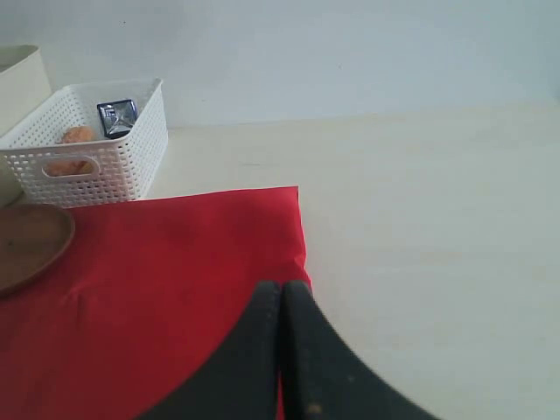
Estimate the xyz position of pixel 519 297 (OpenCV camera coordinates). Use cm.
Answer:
(19.4, 8.5, 35.0)

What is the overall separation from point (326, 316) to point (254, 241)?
0.100m

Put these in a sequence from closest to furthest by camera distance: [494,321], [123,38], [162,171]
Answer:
[494,321] < [162,171] < [123,38]

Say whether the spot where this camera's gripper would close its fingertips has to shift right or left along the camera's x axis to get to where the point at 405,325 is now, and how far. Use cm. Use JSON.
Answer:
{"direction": "right", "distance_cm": 9.7}

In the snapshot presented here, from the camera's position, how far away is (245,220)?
428 mm

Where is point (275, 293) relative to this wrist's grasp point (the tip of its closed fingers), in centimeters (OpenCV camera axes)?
(-0.2, -0.9, -1.5)

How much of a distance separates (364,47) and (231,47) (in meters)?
0.191

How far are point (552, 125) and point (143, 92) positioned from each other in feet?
1.898

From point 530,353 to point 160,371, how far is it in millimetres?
262

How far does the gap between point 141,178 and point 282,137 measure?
21.9 centimetres

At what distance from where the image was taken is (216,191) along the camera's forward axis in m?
0.519

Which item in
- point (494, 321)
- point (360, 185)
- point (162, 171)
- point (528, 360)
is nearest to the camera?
point (528, 360)

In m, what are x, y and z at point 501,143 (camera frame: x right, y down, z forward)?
(0.294, -0.065, 0.572)

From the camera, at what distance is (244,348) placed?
0.082 m

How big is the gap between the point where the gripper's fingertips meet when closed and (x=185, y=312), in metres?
0.254

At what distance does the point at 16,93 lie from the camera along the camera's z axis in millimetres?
530

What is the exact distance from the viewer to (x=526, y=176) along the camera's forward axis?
499 mm

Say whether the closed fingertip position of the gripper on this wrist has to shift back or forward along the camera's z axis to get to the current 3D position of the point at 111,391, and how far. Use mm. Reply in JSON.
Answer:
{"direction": "forward", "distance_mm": 179}

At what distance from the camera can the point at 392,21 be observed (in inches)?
23.75

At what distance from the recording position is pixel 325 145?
1.977 ft

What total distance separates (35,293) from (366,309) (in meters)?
0.285

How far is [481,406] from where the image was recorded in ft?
0.913

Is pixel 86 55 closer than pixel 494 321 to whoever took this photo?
No

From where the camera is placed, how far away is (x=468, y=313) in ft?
1.115

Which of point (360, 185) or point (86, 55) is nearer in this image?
point (360, 185)

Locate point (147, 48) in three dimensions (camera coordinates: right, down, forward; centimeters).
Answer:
(-18.8, -20.7, 62.5)

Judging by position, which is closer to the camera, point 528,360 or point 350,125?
point 528,360
